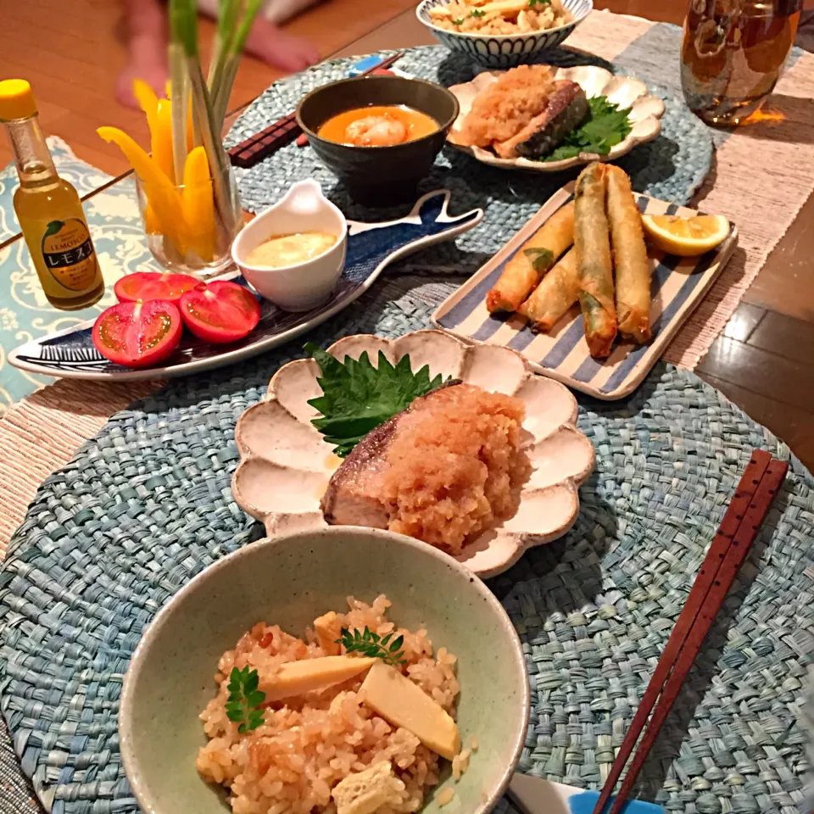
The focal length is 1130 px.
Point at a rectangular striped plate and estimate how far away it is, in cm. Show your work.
Position in the image: (570, 333)
Edges: (432, 323), (710, 285)
Span in pixels = sqrt((710 - 432)^2 + (323 - 285)^2) = 281 px
Actual span: about 16.2 cm
Depth = focal length * actual span / span in pixels = 1130 * 16.2 / 281 = 65.1 cm
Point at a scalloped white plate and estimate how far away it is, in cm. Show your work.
Position in the image: (310, 462)
Edges: (236, 437), (593, 449)
Span in pixels = sqrt((593 - 236)^2 + (449 - 437)^2) = 357 px
Actual span: about 17.9 cm
Depth = focal length * actual span / span in pixels = 1130 * 17.9 / 357 = 56.7 cm
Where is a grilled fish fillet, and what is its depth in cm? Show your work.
Position in the image: (435, 469)
Edges: (323, 515), (518, 433)
Span in pixels = sqrt((518 - 323)^2 + (515 - 433)^2) = 212 px
Actual span: about 10.0 cm
Depth = focal length * actual span / span in pixels = 1130 * 10.0 / 212 = 53.3 cm
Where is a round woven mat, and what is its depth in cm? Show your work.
Position in the image: (460, 171)
Edges: (226, 141), (708, 164)
Span in pixels = sqrt((708 - 226)^2 + (164 - 141)^2) = 483 px
Actual span: about 33.2 cm
Depth = focal length * actual span / span in pixels = 1130 * 33.2 / 483 = 77.7 cm
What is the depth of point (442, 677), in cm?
46.5
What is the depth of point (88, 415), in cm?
62.1
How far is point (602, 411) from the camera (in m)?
0.610
